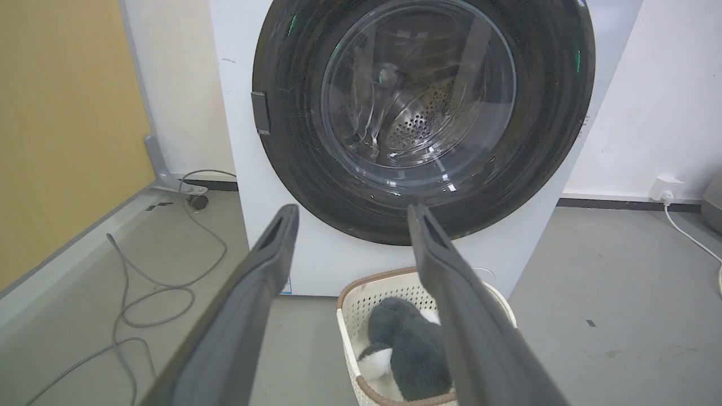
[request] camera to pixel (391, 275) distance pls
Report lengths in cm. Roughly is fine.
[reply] approximately 58 cm
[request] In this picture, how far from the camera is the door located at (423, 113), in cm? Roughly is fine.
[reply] approximately 48 cm
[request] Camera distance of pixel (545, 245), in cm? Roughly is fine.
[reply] approximately 92 cm
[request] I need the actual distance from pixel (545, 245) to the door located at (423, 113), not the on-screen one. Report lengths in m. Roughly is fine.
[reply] approximately 0.74 m
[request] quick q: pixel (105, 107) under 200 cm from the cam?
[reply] yes
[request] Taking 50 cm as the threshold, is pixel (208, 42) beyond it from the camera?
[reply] yes
